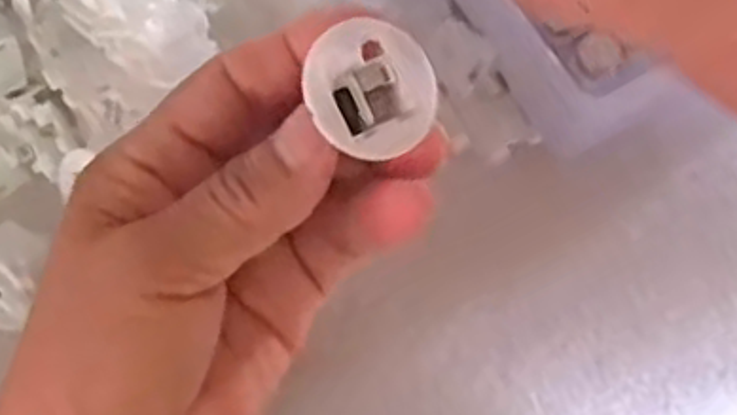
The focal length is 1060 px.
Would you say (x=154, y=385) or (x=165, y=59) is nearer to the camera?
(x=154, y=385)

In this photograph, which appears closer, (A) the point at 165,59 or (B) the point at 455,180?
(A) the point at 165,59

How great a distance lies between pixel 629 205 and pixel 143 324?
0.165 meters

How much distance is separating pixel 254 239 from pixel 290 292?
35mm

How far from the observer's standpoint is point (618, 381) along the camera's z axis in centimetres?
32.4

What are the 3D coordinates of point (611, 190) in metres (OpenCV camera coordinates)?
(0.072, -0.005, 0.337)

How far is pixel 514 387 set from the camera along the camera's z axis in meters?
0.317

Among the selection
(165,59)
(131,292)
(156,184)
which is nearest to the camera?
(131,292)

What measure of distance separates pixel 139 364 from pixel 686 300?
0.175 m

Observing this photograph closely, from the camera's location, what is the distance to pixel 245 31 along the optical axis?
13.05 inches

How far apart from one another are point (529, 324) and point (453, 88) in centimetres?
7.8

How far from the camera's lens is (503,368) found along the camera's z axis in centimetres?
31.8

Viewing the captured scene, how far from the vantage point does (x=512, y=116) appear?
0.343 metres

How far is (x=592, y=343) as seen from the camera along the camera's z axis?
0.325 meters

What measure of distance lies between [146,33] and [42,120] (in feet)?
0.146

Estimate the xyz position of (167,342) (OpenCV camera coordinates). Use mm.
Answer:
(-47, 31, 243)

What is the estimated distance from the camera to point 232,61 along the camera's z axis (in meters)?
0.269

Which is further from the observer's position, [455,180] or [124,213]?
[455,180]

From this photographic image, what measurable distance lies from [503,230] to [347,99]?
101 mm

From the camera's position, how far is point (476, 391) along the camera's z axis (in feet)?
1.033

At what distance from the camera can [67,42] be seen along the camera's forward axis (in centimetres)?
31.4

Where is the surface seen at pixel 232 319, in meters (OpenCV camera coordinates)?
(-0.035, 0.029, 0.270)

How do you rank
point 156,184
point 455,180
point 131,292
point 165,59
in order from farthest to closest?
point 455,180 > point 165,59 > point 156,184 > point 131,292
